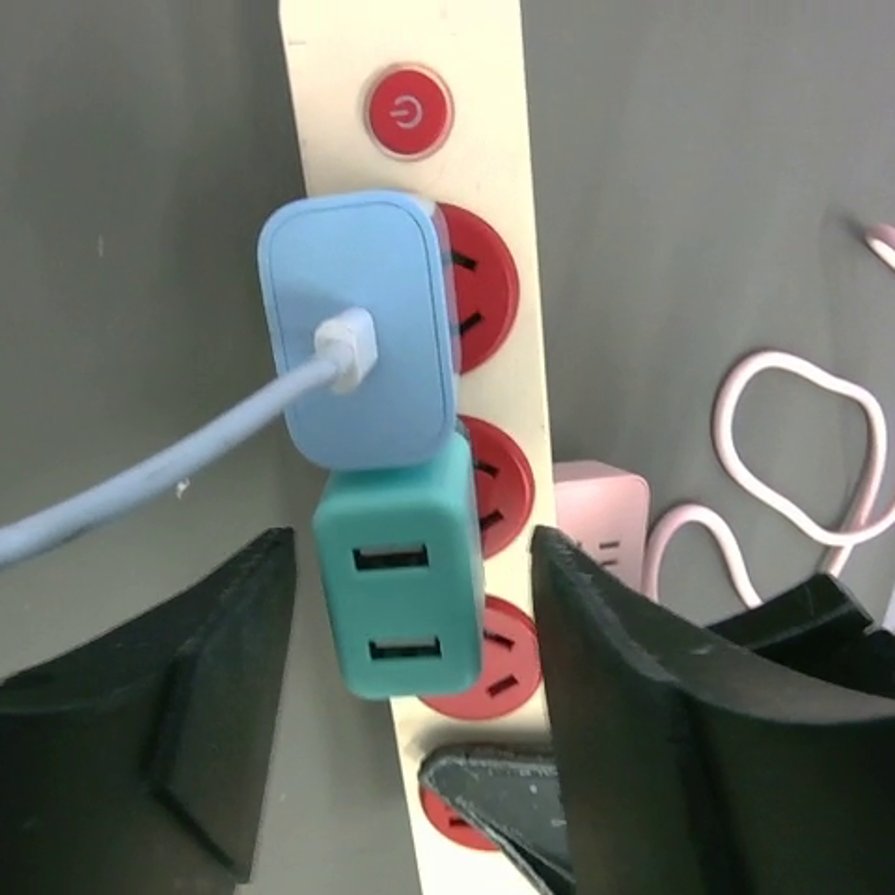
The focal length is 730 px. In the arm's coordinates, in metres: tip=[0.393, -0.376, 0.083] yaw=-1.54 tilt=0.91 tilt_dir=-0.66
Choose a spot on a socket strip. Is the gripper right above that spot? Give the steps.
Socket strip: at (340, 41)
Where the gripper would land: (268, 482)
Gap right in the image ≈ -0.009 m, ignoring height (the point only appears right of the landing spot because of the viewpoint)
Gap up in the image ≈ 0.094 m
Image right, in the arm's axes = (cos(yaw), sin(yaw)) = (cos(-1.54), sin(-1.54)) = (0.031, -1.000)
Image up, in the arm's axes = (-sin(yaw), cos(yaw)) = (1.000, 0.031)
Move = gap right * image right + gap up * image up = -0.009 * (0.031, -1.000) + 0.094 * (1.000, 0.031) = (0.094, 0.012) m
Target = tip + move = (0.393, -0.376) + (0.094, 0.012) = (0.487, -0.364) m
Length of the move = sqrt(0.094^2 + 0.012^2) = 0.095 m
Lined up (within 0.02 m)? 0.095 >= 0.02, so no
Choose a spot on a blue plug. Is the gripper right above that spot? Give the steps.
Blue plug: at (355, 250)
Where the gripper would land: (268, 482)
Gap right in the image ≈ -0.024 m, ignoring height (the point only appears right of the landing spot because of the viewpoint)
Gap up in the image ≈ 0.057 m
Image right, in the arm's axes = (cos(yaw), sin(yaw)) = (cos(-1.54), sin(-1.54)) = (0.031, -1.000)
Image up, in the arm's axes = (-sin(yaw), cos(yaw)) = (1.000, 0.031)
Move = gap right * image right + gap up * image up = -0.024 * (0.031, -1.000) + 0.057 * (1.000, 0.031) = (0.056, 0.026) m
Target = tip + move = (0.393, -0.376) + (0.056, 0.026) = (0.449, -0.350) m
Length of the move = sqrt(0.056^2 + 0.026^2) = 0.062 m
Lined up (within 0.02 m)? 0.062 >= 0.02, so no
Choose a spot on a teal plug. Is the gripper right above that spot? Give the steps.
Teal plug: at (398, 530)
Where the gripper would land: (268, 482)
Gap right in the image ≈ -0.020 m, ignoring height (the point only appears right of the landing spot because of the viewpoint)
Gap up in the image ≈ 0.013 m, ignoring height (the point only appears below the landing spot because of the viewpoint)
Image right, in the arm's axes = (cos(yaw), sin(yaw)) = (cos(-1.54), sin(-1.54)) = (0.031, -1.000)
Image up, in the arm's axes = (-sin(yaw), cos(yaw)) = (1.000, 0.031)
Move = gap right * image right + gap up * image up = -0.020 * (0.031, -1.000) + 0.013 * (1.000, 0.031) = (0.012, 0.020) m
Target = tip + move = (0.393, -0.376) + (0.012, 0.020) = (0.405, -0.356) m
Length of the move = sqrt(0.012^2 + 0.020^2) = 0.023 m
Lined up (within 0.02 m)? 0.023 >= 0.02, so no
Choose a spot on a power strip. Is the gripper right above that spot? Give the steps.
Power strip: at (409, 97)
Where the gripper would land: (268, 482)
Gap right in the image ≈ 0.001 m
Gap up in the image ≈ 0.085 m
Image right, in the arm's axes = (cos(yaw), sin(yaw)) = (cos(-1.54), sin(-1.54)) = (0.031, -1.000)
Image up, in the arm's axes = (-sin(yaw), cos(yaw)) = (1.000, 0.031)
Move = gap right * image right + gap up * image up = 0.001 * (0.031, -1.000) + 0.085 * (1.000, 0.031) = (0.085, 0.002) m
Target = tip + move = (0.393, -0.376) + (0.085, 0.002) = (0.478, -0.374) m
Length of the move = sqrt(0.085^2 + 0.002^2) = 0.085 m
Lined up (within 0.02 m)? 0.085 >= 0.02, so no
